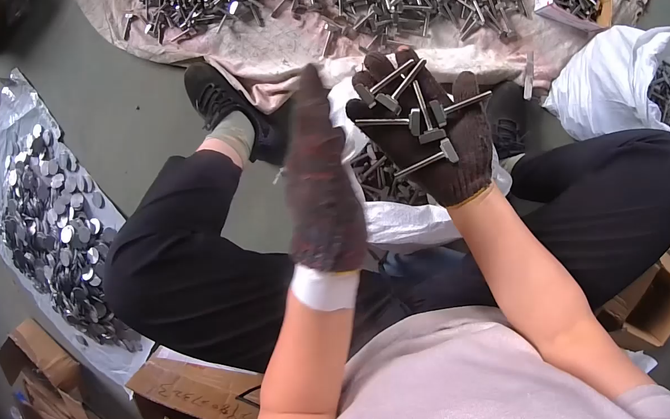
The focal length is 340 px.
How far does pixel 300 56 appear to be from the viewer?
594 millimetres

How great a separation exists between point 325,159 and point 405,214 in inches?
9.94

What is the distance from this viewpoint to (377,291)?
43.3cm

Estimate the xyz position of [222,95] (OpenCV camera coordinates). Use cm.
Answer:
(-20.2, -19.1, 55.1)

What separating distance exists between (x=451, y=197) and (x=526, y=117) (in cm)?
38.9

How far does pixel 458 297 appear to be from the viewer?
0.377 metres

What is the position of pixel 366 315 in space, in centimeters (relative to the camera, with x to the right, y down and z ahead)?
(3.6, 13.0, 40.8)

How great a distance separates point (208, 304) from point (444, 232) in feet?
0.944

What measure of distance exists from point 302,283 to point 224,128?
362mm

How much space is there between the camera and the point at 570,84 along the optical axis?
50.7cm

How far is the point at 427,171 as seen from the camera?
30.8cm

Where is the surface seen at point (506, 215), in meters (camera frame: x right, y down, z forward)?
(0.158, 0.007, 0.289)

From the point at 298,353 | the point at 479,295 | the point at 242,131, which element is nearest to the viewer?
the point at 298,353

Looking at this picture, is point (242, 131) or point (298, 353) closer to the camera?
point (298, 353)

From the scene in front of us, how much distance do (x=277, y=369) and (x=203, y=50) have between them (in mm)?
590

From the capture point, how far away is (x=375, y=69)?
30.7cm

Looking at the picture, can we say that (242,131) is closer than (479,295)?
No

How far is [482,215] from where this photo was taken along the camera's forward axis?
0.980ft

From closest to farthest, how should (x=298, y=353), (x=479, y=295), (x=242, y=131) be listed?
(x=298, y=353) → (x=479, y=295) → (x=242, y=131)

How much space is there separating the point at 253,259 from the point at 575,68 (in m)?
0.645

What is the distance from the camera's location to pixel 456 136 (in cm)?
30.1

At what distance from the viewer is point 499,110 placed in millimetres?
544
